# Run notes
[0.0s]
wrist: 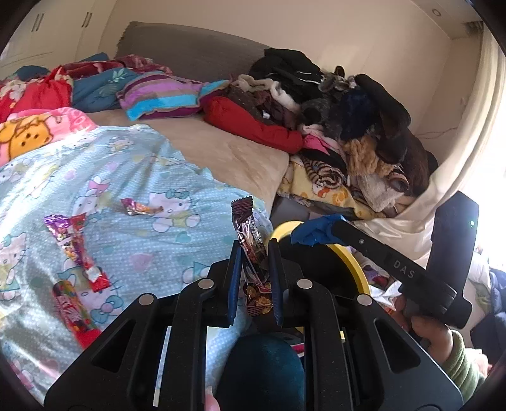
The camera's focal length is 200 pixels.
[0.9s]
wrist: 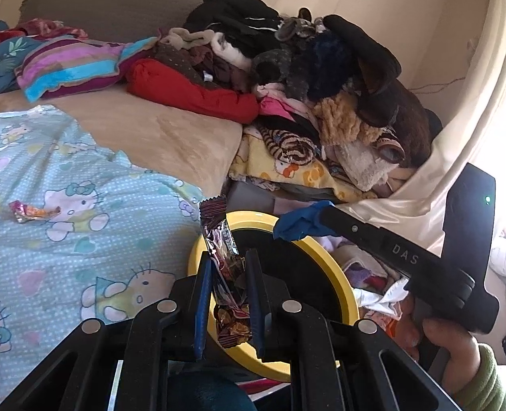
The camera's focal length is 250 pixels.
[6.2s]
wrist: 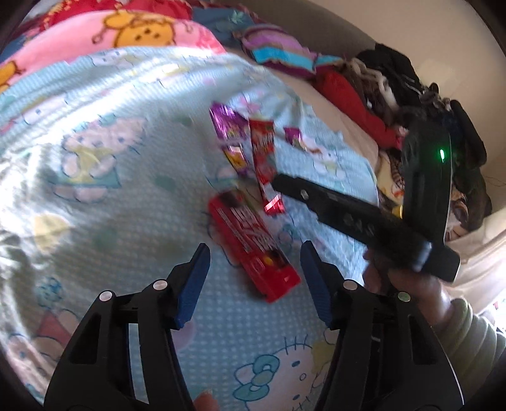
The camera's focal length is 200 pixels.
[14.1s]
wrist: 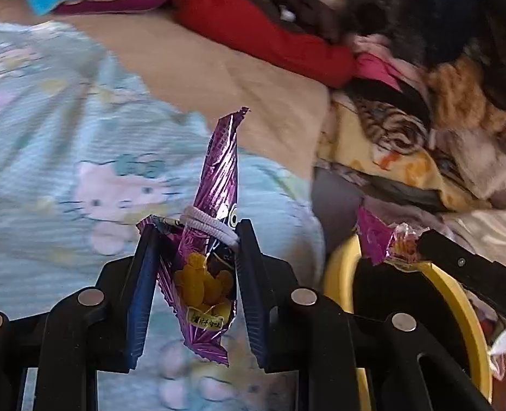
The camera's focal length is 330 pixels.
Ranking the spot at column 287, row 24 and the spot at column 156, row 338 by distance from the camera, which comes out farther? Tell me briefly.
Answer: Looks like the spot at column 287, row 24.
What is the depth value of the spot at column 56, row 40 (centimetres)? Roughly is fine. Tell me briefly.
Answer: Somewhere near 42 cm.
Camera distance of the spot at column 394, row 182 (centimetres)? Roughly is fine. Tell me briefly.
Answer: Around 92 cm.
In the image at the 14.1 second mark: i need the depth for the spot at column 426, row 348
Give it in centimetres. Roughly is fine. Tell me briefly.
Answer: 6 cm.
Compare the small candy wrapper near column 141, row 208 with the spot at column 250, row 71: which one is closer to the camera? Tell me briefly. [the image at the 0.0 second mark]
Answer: Pretty sure it's the small candy wrapper near column 141, row 208.
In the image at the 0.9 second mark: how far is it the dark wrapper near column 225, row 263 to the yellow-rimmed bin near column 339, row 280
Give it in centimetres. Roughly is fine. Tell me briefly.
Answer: ~34 cm
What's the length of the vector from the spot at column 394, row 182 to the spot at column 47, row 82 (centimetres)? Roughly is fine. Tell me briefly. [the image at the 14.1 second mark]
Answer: I'd say 89 cm.
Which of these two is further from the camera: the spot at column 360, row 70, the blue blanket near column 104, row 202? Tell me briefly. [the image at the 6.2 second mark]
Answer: I'd go with the spot at column 360, row 70.
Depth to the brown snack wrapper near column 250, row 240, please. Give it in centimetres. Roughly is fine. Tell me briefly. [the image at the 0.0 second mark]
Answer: I'd estimate 12 cm.
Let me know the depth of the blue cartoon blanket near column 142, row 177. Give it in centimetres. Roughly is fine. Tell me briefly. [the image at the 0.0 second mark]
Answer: It's roughly 37 cm from the lens.
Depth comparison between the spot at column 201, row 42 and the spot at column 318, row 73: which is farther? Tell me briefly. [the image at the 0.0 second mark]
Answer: The spot at column 201, row 42 is farther.
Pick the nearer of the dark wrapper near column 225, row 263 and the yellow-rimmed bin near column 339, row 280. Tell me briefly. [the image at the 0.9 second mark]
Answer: Should be the dark wrapper.
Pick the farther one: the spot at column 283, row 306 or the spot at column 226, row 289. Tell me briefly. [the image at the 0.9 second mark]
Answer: The spot at column 226, row 289, it's more distant.
